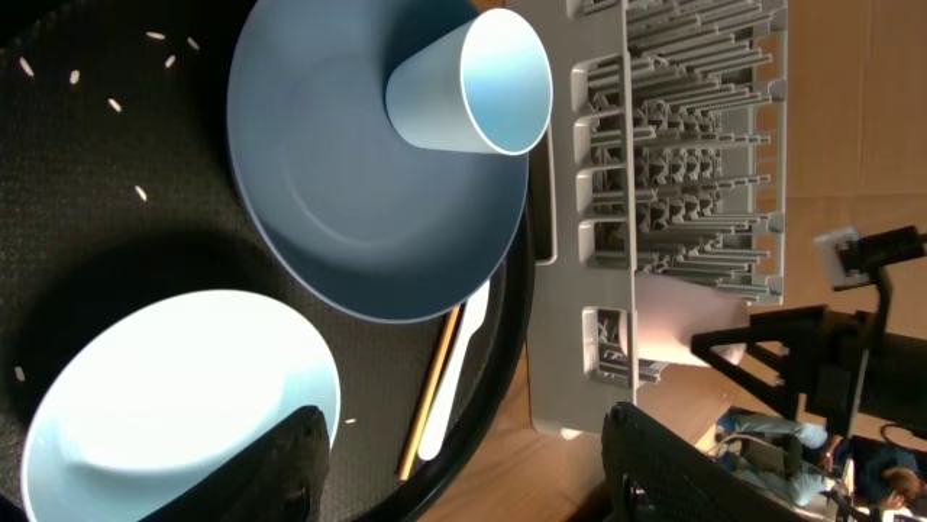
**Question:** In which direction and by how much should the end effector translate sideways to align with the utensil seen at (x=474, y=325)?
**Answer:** Right: 6 millimetres

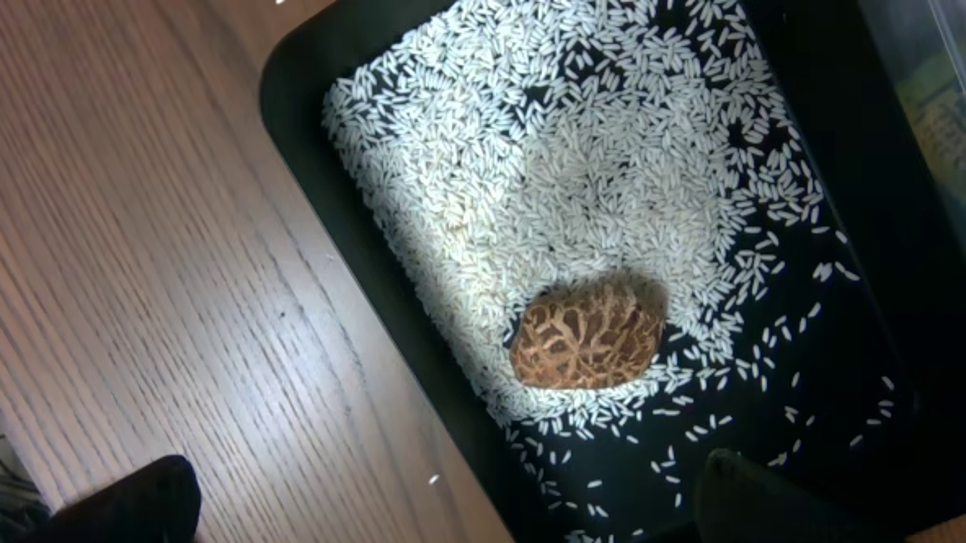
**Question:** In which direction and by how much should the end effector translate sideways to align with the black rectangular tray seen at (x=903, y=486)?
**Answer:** Right: 193 millimetres

